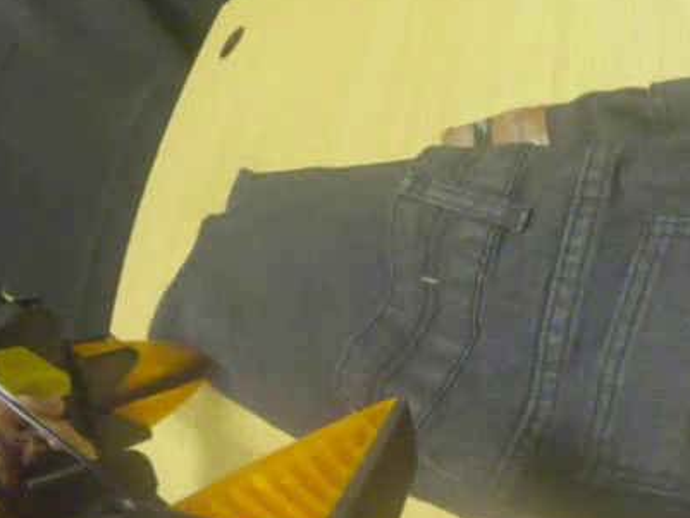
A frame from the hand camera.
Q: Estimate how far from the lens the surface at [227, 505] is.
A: 10.2 centimeters.
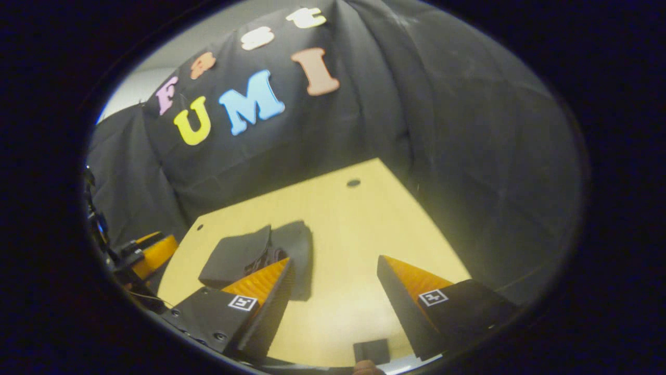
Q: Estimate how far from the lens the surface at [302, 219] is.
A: 51.2 centimeters.
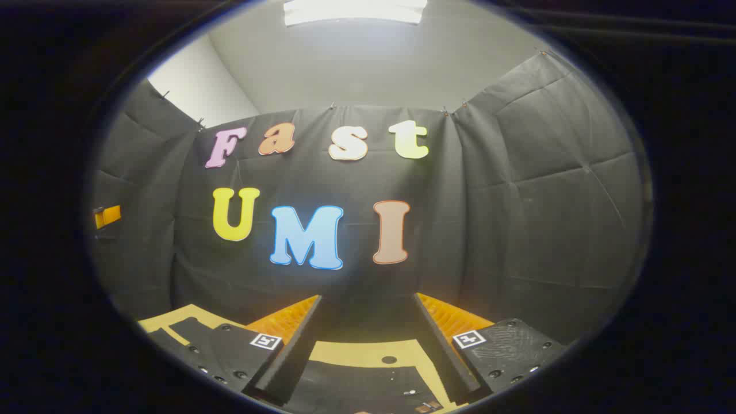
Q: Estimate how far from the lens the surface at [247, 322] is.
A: 63.7 centimeters.
